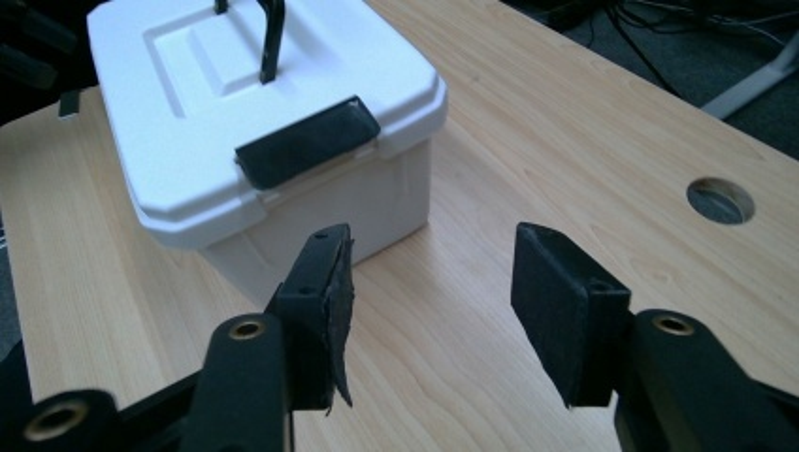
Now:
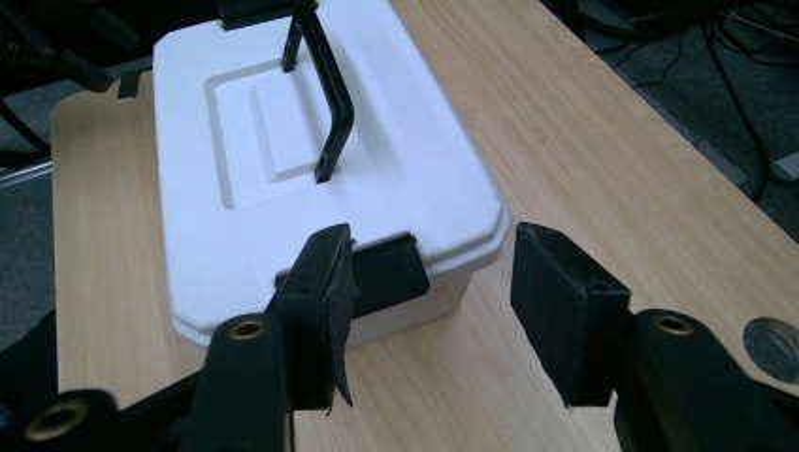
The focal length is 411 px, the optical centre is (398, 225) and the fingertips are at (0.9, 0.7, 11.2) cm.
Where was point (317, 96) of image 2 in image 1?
[252, 24]
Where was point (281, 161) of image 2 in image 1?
[226, 75]
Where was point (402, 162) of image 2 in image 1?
[337, 55]
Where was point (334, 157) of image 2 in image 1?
[274, 54]
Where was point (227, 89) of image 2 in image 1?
[165, 39]
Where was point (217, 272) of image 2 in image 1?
[177, 164]
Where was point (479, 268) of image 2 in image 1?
[429, 132]
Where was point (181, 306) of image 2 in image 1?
[146, 196]
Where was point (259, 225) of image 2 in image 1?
[212, 123]
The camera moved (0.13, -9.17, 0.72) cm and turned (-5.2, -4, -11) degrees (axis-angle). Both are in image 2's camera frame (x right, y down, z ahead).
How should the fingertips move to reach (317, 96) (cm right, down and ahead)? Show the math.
Same point in image 1: (252, 24)
Lens distortion: small
With the camera's turn undone = (252, 24) rotated by (5.2, 4, 11) degrees = (322, -43)
Shift in y = -43 - 96 = -139 px
Pixels from centre = -43 - 225 = -268 px
Depth = (focal length * move down - pixels from centre * move ahead) / shift = (411 * (-9.17) - (-268) * 0.72) / (-139) = (-3768.87 - (-192.96)) / (-139) = -3575.91 / (-139) = 25.7 cm
Right of the camera = (x - centre x) * depth / focal length = (317 - 398) * 25.7 / 411 = -5.1 cm
Down from the camera = (y - centre y) * depth / focal length = (96 - 225) * 25.7 / 411 = -8.1 cm
Offset = (right, down, depth) - fingertips = (-5.1, -8.1, 25.7) - (0.9, 0.7, 11.2) = (-6.0, -8.8, 14.5) cm
Between the fingers? no
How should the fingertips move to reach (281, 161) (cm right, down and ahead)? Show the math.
Same point in image 1: (226, 75)
Lens distortion: small
With the camera's turn undone = (226, 75) rotated by (5.2, 4, 11) degrees = (288, 7)
Shift in y = 7 - 161 = -154 px
Pixels from centre = 7 - 225 = -218 px
Depth = (focal length * move down - pixels from centre * move ahead) / shift = (411 * (-9.17) - (-218) * 0.72) / (-154) = (-3768.87 - (-156.96)) / (-154) = -3611.91 / (-154) = 23.5 cm
Right of the camera = (x - centre x) * depth / focal length = (281 - 398) * 23.5 / 411 = -6.7 cm
Down from the camera = (y - centre y) * depth / focal length = (161 - 225) * 23.5 / 411 = -3.7 cm
Offset = (right, down, depth) - fingertips = (-6.7, -3.7, 23.5) - (0.9, 0.7, 11.2) = (-7.6, -4.4, 12.3) cm
Between the fingers? no
